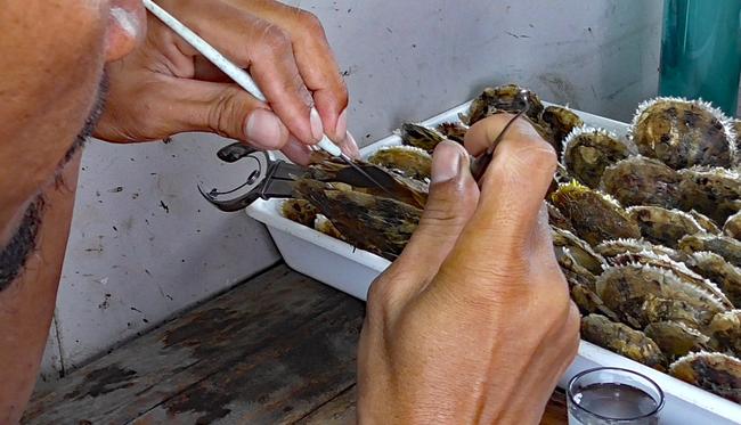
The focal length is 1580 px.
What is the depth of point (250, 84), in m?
0.671
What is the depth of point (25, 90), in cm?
47.7
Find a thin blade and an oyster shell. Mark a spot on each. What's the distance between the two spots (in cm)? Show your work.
Thin blade: at (365, 174), depth ≈ 73.8 cm
Oyster shell: at (363, 217), depth ≈ 77.5 cm
Gap across the image ≈ 2.0 cm
Depth gap = 77.5 - 73.8 = 3.7 cm
Straight-line distance = sqrt(gap across the image^2 + depth gap^2) = sqrt(2.0^2 + 3.7^2) = 4.2 cm
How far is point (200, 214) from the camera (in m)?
0.873
